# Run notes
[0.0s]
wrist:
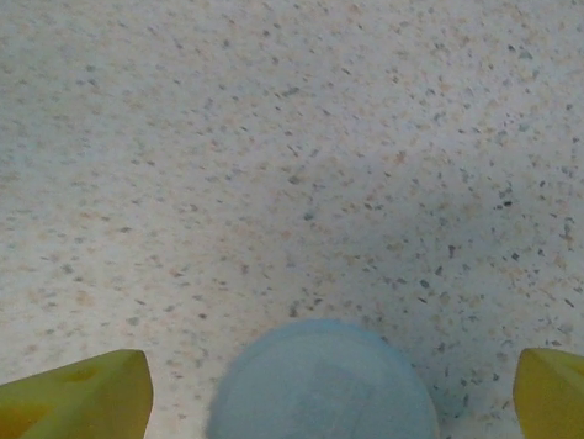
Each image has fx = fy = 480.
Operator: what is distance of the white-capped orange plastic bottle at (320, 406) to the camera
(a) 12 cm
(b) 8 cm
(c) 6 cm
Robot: b
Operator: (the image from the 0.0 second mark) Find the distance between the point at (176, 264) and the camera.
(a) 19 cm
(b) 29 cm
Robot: a
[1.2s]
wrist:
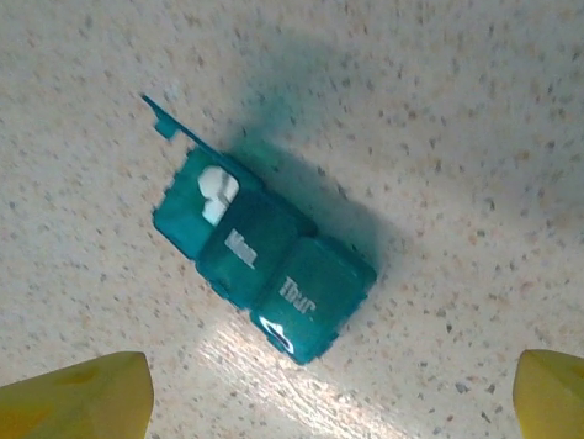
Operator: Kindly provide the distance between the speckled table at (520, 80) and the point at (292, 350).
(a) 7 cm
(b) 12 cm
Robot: b
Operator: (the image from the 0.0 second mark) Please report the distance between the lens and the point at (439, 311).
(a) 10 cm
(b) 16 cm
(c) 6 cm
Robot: b
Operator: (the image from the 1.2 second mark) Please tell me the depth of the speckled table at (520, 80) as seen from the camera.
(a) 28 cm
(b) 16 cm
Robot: b
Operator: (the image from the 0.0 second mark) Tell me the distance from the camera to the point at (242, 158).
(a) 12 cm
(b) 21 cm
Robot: b
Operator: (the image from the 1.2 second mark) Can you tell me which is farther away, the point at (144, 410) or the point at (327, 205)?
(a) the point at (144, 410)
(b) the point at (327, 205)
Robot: b
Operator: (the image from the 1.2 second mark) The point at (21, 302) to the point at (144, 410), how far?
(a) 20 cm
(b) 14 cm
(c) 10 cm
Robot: a
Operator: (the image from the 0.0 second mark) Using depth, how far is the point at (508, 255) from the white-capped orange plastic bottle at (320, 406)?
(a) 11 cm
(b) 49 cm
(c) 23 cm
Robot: a
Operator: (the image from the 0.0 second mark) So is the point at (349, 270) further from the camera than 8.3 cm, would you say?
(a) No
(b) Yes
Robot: b
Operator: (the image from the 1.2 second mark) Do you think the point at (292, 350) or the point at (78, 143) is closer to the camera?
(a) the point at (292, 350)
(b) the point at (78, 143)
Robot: a
